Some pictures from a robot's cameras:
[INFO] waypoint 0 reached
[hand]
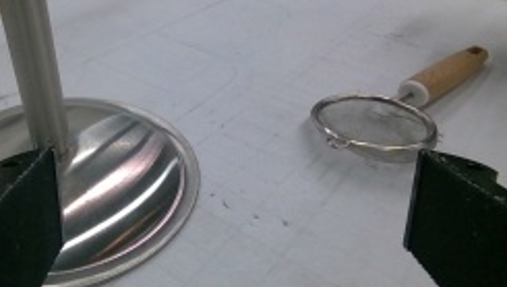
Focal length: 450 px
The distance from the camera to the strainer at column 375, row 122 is 31 centimeters.
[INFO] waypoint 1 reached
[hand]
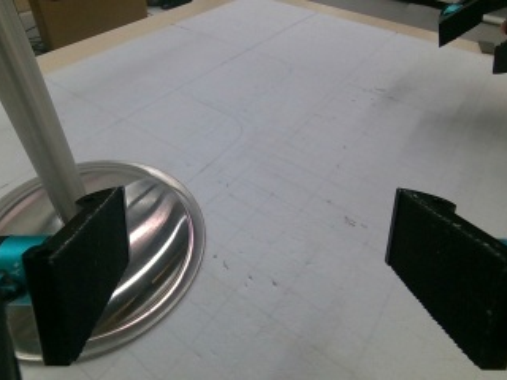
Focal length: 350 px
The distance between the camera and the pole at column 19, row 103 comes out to 13 centimeters.
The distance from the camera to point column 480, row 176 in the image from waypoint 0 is 9 centimeters.
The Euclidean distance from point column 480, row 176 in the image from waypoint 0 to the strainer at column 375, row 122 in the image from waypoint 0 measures 22 centimeters.
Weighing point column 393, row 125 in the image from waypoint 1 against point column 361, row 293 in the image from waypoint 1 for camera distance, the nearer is point column 361, row 293 in the image from waypoint 1.
